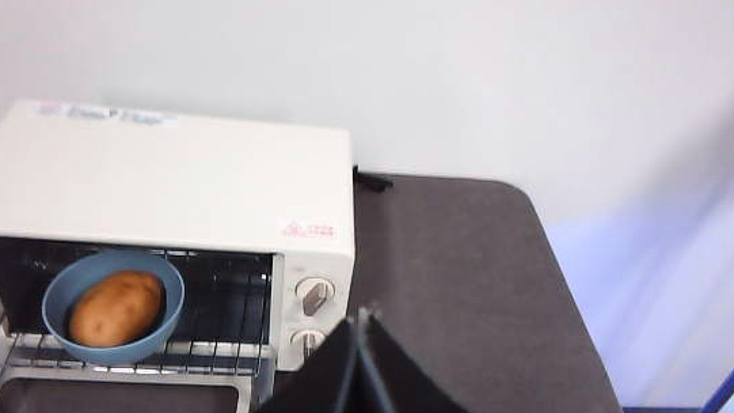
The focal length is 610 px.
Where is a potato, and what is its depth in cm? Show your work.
Location: (117, 310)
Opposite edges: (116, 273), (116, 345)
Span in the image = 345 - 273 = 72 px
Real span: about 7.0 cm
Depth = focal length * real span / span in the image = 610 * 7.0 / 72 = 59.3 cm
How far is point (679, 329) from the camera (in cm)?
131.4
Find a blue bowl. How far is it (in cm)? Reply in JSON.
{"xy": [84, 273], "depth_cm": 60.8}
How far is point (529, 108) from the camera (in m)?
0.94
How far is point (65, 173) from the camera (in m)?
0.57
